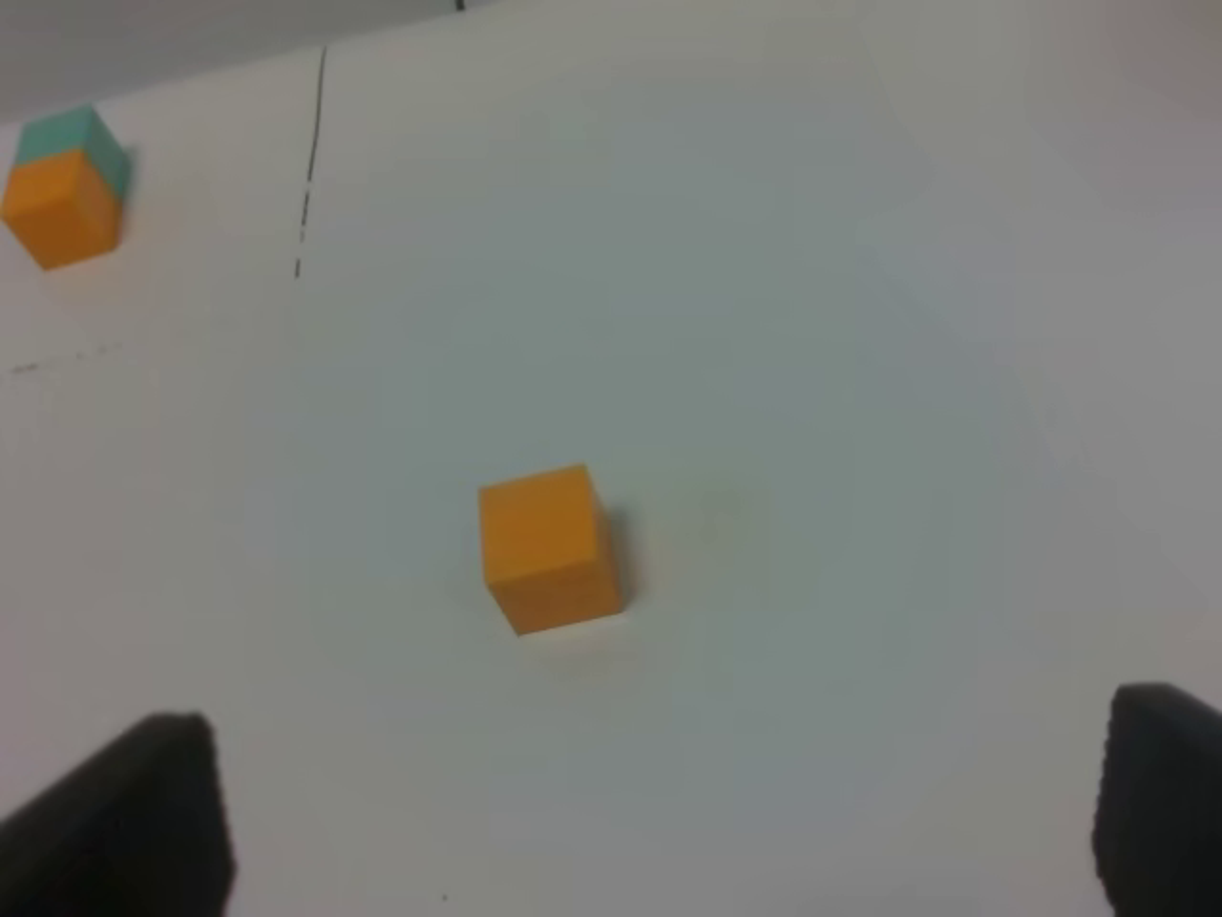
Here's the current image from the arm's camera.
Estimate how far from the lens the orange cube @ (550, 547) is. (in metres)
0.382 metres

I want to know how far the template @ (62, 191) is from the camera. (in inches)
23.2 inches

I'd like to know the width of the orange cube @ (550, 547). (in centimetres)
4.3 centimetres

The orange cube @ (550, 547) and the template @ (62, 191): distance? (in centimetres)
37.1 centimetres

